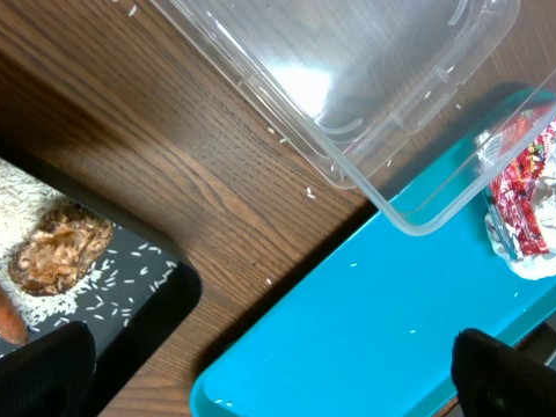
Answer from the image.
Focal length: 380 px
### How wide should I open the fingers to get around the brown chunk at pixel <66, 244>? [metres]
0.037 metres

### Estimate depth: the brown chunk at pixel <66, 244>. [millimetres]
218 millimetres

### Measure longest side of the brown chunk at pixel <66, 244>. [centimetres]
6.3 centimetres

